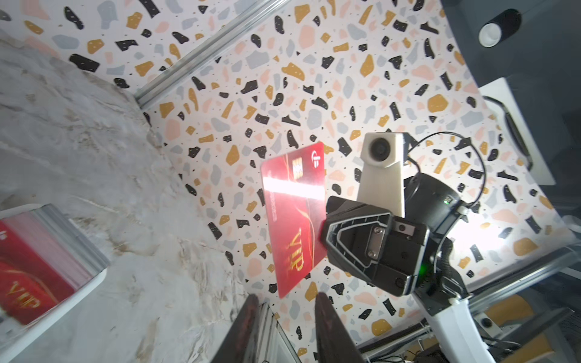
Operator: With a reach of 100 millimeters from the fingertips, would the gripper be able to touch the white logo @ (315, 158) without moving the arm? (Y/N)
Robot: Y
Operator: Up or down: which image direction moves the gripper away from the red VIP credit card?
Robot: down
